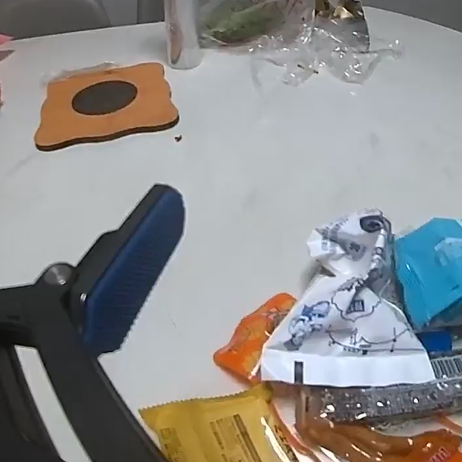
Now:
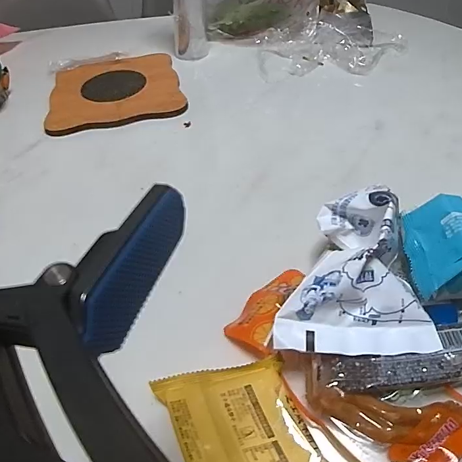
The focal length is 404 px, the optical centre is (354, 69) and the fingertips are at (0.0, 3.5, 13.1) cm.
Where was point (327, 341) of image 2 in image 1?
[316, 372]
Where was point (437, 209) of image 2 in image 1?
[431, 234]
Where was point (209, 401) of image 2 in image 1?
[198, 429]
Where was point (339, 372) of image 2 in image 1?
[329, 404]
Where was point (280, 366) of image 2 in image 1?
[270, 395]
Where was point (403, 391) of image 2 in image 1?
[394, 420]
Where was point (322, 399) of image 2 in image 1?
[312, 429]
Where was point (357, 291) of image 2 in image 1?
[347, 321]
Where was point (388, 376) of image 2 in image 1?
[378, 407]
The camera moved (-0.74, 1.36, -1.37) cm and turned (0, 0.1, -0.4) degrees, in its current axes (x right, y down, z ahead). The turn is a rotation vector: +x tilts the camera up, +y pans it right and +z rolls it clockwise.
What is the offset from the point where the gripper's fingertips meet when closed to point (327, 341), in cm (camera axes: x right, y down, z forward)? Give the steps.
Same point in image 1: (316, 372)
Lens distortion: too large to triangulate
Depth ≈ 18.9 cm
Right of the camera ≈ -1.5 cm
Down from the camera ≈ 15.3 cm
From the fingertips = (right, down, depth) − fingertips = (-1.5, 15.3, 18.9) − (0.0, 3.5, 13.1) = (-1.5, 11.8, 5.8) cm
Would the fingertips close on that exact spot? no
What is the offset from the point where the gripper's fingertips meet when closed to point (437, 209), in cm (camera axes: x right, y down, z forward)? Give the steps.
Same point in image 1: (431, 234)
Lens distortion: too large to triangulate
Depth ≈ 26.1 cm
Right of the camera ≈ 5.7 cm
Down from the camera ≈ 9.6 cm
From the fingertips = (right, down, depth) − fingertips = (5.7, 9.6, 26.1) − (0.0, 3.5, 13.1) = (5.7, 6.1, 13.0) cm
Would the fingertips close on that exact spot? no
